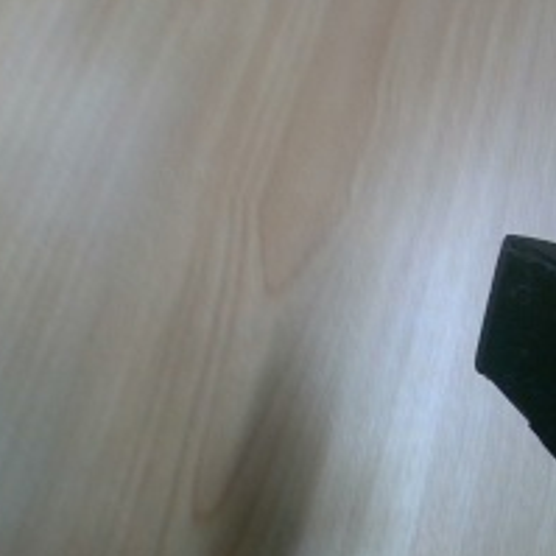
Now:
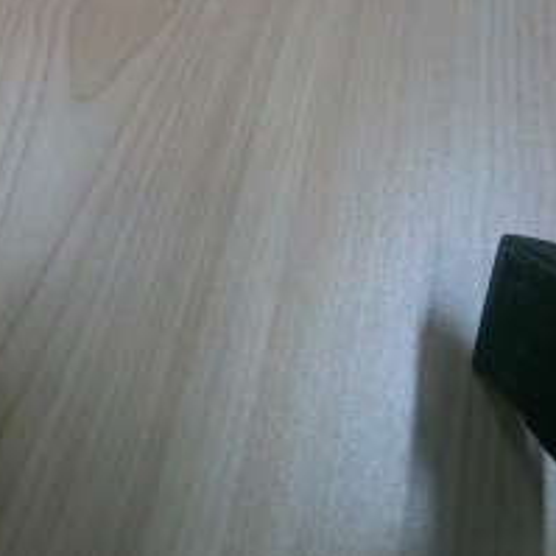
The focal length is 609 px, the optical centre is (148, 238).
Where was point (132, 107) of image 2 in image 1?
[314, 298]
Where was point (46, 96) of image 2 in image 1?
[242, 280]
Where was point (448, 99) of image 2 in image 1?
out of view
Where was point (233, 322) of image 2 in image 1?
[394, 498]
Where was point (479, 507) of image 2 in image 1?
out of view
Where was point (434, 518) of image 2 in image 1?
out of view
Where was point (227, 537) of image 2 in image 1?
out of view
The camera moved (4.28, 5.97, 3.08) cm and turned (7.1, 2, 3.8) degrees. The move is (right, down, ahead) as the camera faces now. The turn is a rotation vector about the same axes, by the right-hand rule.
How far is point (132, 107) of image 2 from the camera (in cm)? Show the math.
Same point in image 1: (314, 298)
Lens distortion: small
Corrected for the turn = (314, 298) rotated by (-7.1, -2, -3.8) degrees = (300, 364)
Shift in y = 364 - 107 = 257 px
Pixels from centre = 364 - 238 = 126 px
Depth = (focal length * move down - pixels from centre * move ahead) / shift = (609 * 5.97 - 126 * 3.08) / 257 = (3635.73 - 388.08) / 257 = 3247.65 / 257 = 12.6 cm
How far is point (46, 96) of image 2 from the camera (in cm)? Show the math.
Same point in image 1: (242, 280)
Lens distortion: small
Corrected for the turn = (242, 280) rotated by (-7.1, -2, -3.8) degrees = (227, 351)
Shift in y = 351 - 96 = 255 px
Pixels from centre = 351 - 238 = 113 px
Depth = (focal length * move down - pixels from centre * move ahead) / shift = (609 * 5.97 - 113 * 3.08) / 255 = (3635.73 - 348.04) / 255 = 3287.69 / 255 = 12.9 cm
